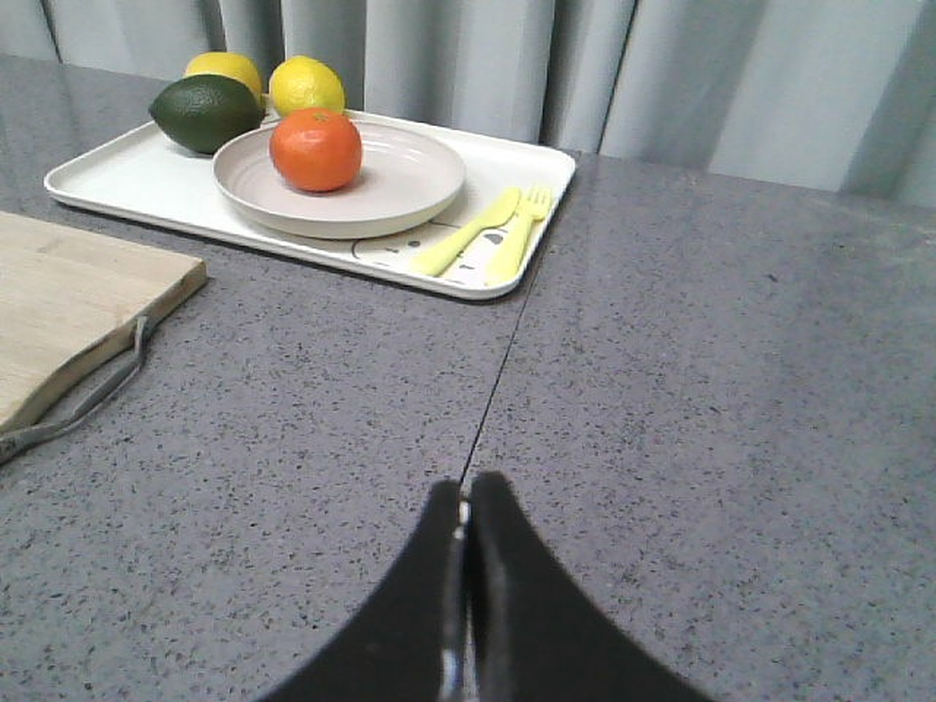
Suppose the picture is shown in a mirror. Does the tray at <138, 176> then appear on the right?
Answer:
Yes
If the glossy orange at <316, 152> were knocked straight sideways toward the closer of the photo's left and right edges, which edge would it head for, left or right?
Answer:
Left
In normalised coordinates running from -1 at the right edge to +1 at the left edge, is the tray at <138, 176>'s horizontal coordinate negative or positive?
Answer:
Positive
